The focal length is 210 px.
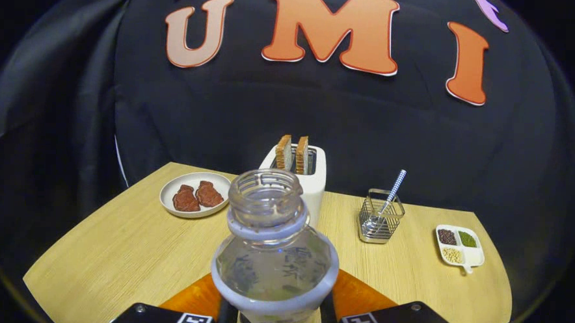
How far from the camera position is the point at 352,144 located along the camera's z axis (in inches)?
21.98

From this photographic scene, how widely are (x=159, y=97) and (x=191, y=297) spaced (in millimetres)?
848

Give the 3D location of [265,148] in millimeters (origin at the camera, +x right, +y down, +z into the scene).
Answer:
(-68, -46, 645)

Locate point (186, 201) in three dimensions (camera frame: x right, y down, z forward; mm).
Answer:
(-249, 110, 474)

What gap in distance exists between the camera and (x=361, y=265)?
1.124 ft

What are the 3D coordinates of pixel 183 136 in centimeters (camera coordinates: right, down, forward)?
(-38.9, -11.6, 73.0)

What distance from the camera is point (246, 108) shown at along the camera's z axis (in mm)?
609

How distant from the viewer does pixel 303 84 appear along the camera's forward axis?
531 mm

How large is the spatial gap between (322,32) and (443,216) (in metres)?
0.687

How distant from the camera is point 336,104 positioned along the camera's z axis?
0.529m

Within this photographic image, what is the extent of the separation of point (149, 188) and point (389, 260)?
2.222 feet

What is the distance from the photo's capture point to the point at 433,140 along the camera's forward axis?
48.5 cm

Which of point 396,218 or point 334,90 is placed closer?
point 396,218

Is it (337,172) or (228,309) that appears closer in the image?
(228,309)

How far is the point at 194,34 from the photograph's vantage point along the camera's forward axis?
0.544 m

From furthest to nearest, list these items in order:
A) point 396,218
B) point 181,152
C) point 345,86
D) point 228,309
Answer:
point 181,152 > point 345,86 > point 396,218 > point 228,309

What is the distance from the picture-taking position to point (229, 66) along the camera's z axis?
56.9cm

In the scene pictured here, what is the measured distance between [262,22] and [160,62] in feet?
1.419

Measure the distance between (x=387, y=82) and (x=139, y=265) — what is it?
2.328 ft

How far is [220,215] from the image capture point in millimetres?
467

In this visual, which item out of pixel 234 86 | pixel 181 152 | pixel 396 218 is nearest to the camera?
pixel 396 218

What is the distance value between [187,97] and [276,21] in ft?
1.359

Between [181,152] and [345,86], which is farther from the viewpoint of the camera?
[181,152]
